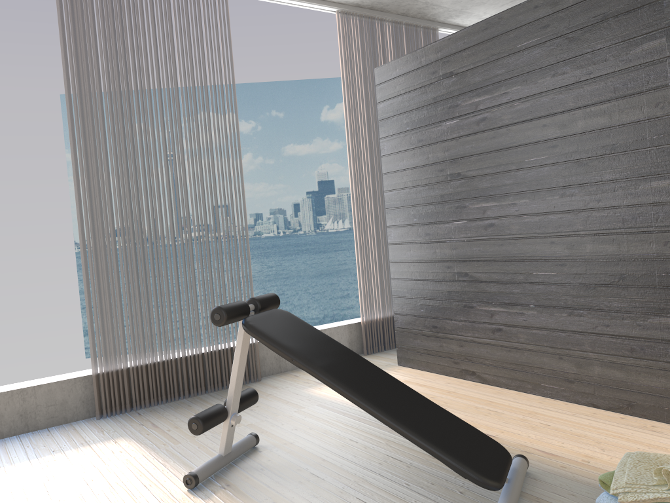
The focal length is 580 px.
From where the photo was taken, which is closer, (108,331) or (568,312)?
(568,312)

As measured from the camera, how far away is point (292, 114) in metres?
33.1

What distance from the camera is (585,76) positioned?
2848mm

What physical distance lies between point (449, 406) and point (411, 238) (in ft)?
4.04

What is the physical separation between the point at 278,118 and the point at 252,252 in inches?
306

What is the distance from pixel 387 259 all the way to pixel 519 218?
1.67m

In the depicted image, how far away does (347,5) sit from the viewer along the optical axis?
4543 mm

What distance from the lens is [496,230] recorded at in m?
3.38

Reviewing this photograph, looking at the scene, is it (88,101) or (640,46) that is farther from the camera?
(88,101)

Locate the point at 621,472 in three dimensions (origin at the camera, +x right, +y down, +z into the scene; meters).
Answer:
(0.93, 0.71, 1.87)

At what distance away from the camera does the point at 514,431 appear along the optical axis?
273 cm

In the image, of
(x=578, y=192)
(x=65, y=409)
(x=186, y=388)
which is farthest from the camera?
(x=186, y=388)

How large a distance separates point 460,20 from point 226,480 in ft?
14.1

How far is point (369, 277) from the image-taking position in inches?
184

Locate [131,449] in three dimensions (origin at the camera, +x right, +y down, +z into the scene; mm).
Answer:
(-1020, 994, 2914)

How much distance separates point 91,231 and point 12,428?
3.91ft

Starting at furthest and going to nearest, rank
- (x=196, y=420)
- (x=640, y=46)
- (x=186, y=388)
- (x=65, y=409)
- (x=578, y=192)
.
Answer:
1. (x=186, y=388)
2. (x=65, y=409)
3. (x=578, y=192)
4. (x=640, y=46)
5. (x=196, y=420)

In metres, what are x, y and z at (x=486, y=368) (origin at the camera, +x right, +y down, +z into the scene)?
(0.92, 0.71, 3.53)

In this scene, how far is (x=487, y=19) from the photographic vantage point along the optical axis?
330 centimetres

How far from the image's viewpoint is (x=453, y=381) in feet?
12.1

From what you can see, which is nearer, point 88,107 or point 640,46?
point 640,46

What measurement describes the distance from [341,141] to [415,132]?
30.0 m

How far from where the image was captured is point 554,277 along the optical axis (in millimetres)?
3087
